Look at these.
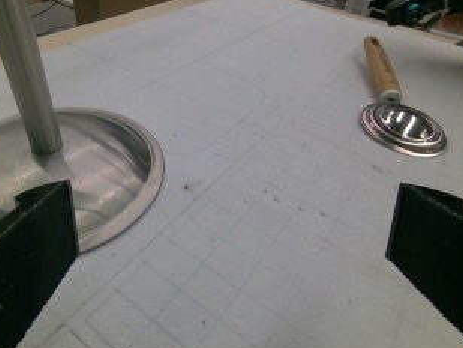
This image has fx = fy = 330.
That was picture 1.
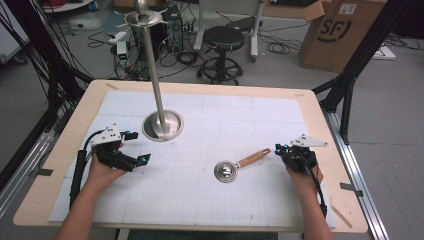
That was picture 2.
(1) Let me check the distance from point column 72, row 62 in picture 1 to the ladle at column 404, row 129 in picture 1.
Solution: 32.6 cm.
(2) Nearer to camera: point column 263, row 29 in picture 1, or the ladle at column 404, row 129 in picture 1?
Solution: The ladle at column 404, row 129 in picture 1.
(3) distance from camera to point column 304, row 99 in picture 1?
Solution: 32.6 cm.
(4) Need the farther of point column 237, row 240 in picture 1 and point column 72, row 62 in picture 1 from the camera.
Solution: Point column 72, row 62 in picture 1.
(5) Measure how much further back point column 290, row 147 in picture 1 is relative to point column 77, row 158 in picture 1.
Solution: 5.3 cm.
